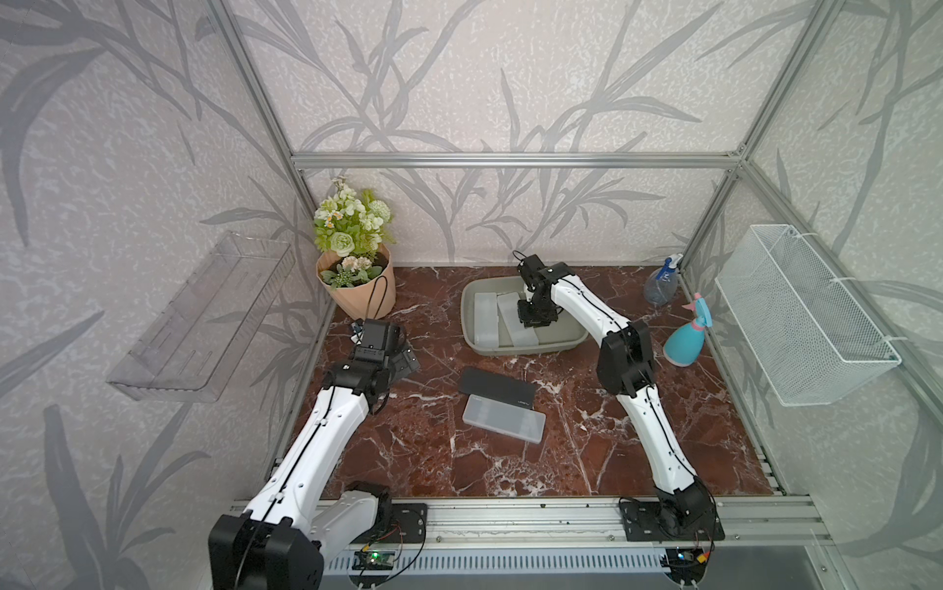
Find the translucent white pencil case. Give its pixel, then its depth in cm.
(485, 319), 106.6 cm
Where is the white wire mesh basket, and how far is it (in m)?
(799, 338), 0.788 m
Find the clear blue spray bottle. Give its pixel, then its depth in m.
(661, 281), 1.064 m
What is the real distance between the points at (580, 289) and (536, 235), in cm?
48.7
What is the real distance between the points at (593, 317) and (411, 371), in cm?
38.0
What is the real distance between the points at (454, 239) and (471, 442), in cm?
63.6
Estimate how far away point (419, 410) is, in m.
0.915
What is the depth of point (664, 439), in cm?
66.4
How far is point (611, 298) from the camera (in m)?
1.152
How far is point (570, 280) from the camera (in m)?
0.771
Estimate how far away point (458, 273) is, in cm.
121.7
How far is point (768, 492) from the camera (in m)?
0.797
